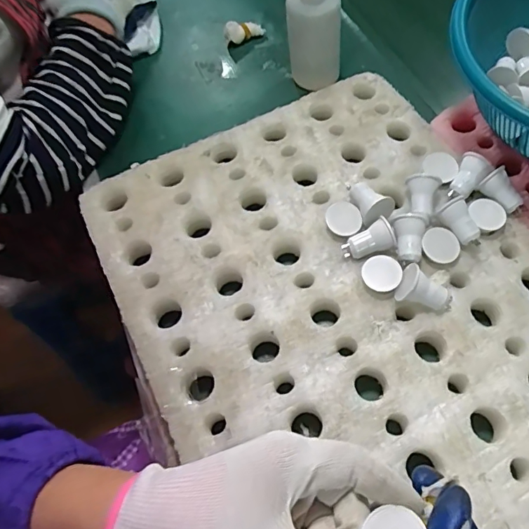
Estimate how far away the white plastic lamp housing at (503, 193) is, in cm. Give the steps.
Edges: (488, 174), (518, 208)
True size ≈ 4.4 cm
Size in pixels = √((518 − 488)² + (208 − 174)²) = 45 px
Focal length ≈ 450 px
Depth = focal length × true size ÷ size in pixels = 450 × 4.4 ÷ 45 = 44.0 cm
